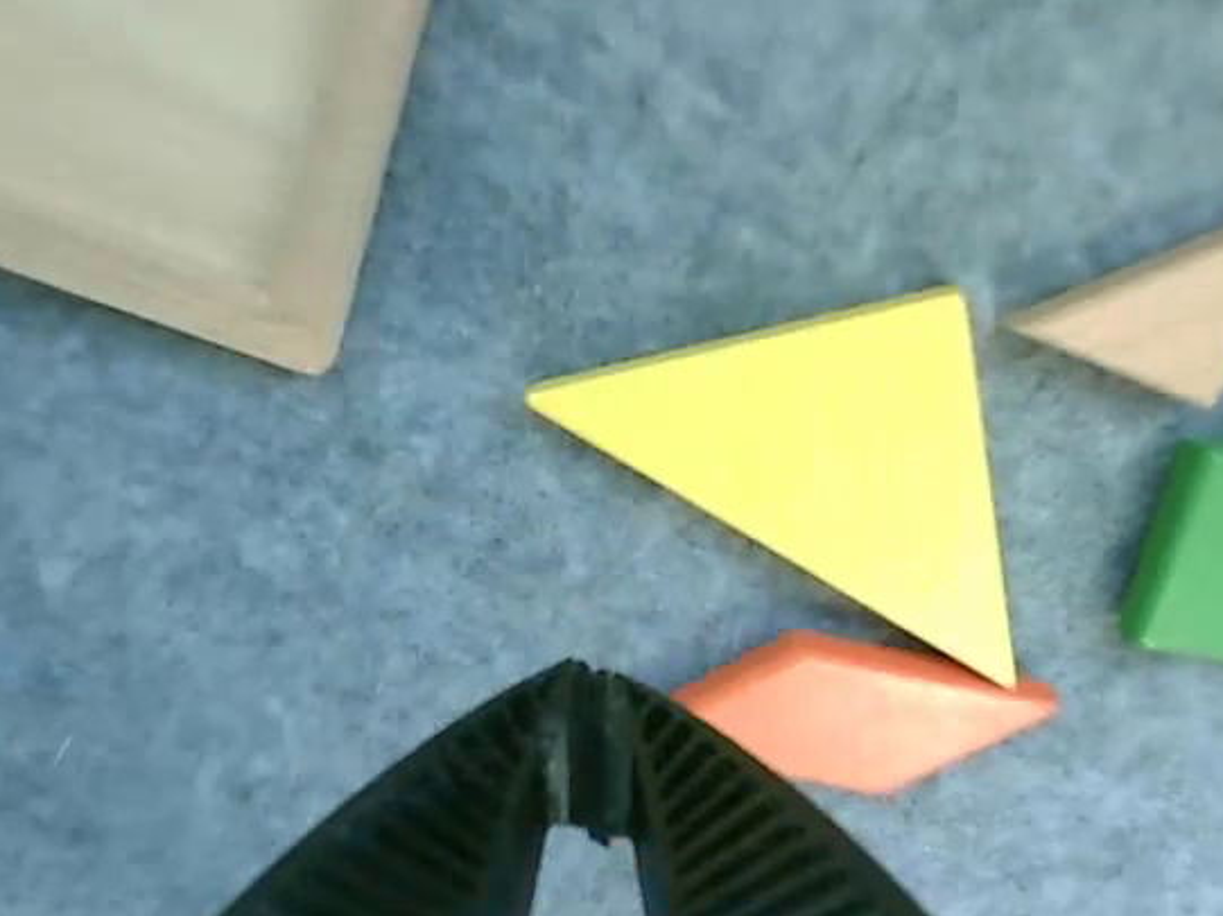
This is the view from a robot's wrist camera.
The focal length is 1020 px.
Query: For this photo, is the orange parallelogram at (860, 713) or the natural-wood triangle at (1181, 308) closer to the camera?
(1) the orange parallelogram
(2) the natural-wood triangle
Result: (2) the natural-wood triangle
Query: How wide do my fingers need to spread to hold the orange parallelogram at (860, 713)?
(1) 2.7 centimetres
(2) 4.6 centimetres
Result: (1) 2.7 centimetres
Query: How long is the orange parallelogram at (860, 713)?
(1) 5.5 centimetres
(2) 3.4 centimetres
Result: (1) 5.5 centimetres
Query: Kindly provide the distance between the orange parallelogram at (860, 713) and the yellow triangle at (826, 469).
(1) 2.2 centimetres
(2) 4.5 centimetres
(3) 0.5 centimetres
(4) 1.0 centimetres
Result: (2) 4.5 centimetres
